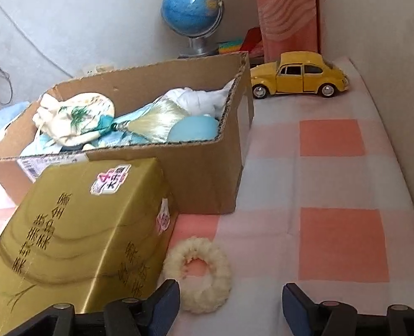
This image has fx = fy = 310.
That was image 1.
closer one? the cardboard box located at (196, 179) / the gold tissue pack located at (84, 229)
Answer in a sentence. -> Of the gold tissue pack located at (84, 229) and the cardboard box located at (196, 179), the one nearer the lens is the gold tissue pack.
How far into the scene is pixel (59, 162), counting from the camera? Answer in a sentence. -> Along the camera's viewing axis, pixel (59, 162) is 20.8 cm out.
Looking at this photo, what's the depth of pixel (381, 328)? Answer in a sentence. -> The z-distance from the camera to pixel (381, 328) is 7.4 cm.
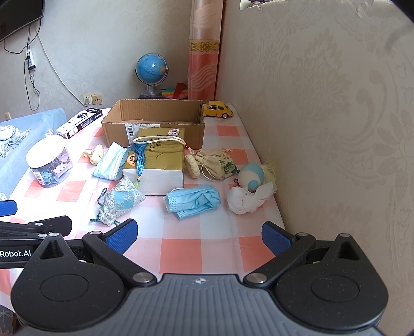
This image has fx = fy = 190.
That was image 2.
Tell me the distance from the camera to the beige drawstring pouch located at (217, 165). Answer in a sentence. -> Along the camera's viewing axis, the beige drawstring pouch located at (217, 165) is 34.6 cm out.
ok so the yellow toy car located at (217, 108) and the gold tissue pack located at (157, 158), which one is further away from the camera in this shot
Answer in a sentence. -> Of the pair the yellow toy car located at (217, 108) and the gold tissue pack located at (157, 158), the one farther out is the yellow toy car.
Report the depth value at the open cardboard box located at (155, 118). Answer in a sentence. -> The open cardboard box located at (155, 118) appears at a camera distance of 50.3 cm.
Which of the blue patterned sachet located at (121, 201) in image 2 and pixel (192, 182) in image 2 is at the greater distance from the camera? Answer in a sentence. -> Of the two, the blue patterned sachet located at (121, 201) in image 2 and pixel (192, 182) in image 2, the farther is pixel (192, 182) in image 2.
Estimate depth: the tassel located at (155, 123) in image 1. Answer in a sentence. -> Looking through the camera, the tassel located at (155, 123) in image 1 is about 24.9 cm away.
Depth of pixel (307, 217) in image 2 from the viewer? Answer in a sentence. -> Pixel (307, 217) in image 2 has a depth from the camera of 25.2 cm.
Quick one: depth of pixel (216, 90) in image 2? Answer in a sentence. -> From where the picture was taken, pixel (216, 90) in image 2 is about 97.8 cm away.
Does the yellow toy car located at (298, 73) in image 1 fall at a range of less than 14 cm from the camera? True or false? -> False.
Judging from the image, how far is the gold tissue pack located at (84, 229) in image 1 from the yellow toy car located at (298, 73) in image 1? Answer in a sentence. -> Measured in 3D, the distance from the gold tissue pack located at (84, 229) in image 1 to the yellow toy car located at (298, 73) in image 1 is 26.8 cm.
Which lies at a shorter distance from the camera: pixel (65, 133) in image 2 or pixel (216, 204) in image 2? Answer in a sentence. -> Checking pixel (65, 133) in image 2 against pixel (216, 204) in image 2, the one with less depth is pixel (216, 204) in image 2.
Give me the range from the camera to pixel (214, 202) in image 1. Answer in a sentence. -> Measured from the camera, pixel (214, 202) in image 1 is 20.8 cm away.
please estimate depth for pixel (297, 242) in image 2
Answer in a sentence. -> The camera is separated from pixel (297, 242) in image 2 by 7.9 cm.
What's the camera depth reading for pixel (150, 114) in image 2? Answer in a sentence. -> The scene depth at pixel (150, 114) in image 2 is 49.7 cm.
